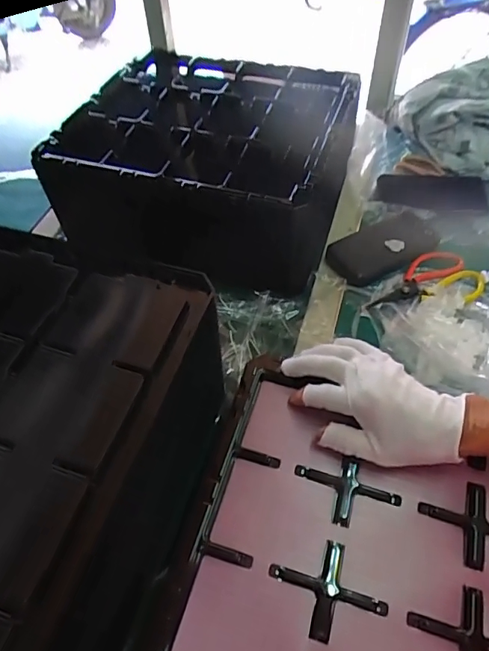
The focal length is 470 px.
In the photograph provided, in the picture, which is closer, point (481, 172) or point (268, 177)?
point (268, 177)

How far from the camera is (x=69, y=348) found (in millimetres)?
367

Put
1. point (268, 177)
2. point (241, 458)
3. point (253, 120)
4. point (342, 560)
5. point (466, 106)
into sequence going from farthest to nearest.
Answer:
1. point (466, 106)
2. point (253, 120)
3. point (268, 177)
4. point (241, 458)
5. point (342, 560)

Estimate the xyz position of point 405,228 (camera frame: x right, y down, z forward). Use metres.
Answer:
(0.230, -0.139, 0.665)

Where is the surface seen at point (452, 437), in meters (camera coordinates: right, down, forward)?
(0.164, 0.089, 0.368)

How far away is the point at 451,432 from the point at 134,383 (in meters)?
0.249

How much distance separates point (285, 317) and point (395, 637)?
35.8 cm

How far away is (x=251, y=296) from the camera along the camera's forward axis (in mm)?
612

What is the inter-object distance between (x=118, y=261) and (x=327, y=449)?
43.6cm

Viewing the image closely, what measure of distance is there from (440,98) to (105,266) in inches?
23.59

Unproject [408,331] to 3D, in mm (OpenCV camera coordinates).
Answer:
(195, 7, 556)

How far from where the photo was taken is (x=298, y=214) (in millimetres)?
531

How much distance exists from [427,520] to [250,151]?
45.2 centimetres

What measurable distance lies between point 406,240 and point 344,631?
1.629 feet

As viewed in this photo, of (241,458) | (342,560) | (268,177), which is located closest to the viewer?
(342,560)

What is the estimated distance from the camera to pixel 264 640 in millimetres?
332

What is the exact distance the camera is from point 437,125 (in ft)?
2.480

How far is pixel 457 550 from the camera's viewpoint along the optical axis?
369 mm

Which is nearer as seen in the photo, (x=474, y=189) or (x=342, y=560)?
(x=342, y=560)

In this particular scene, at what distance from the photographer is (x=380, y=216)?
0.710 meters

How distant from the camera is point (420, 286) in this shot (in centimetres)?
61.5

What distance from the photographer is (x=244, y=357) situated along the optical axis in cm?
56.7

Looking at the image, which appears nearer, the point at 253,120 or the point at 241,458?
the point at 241,458
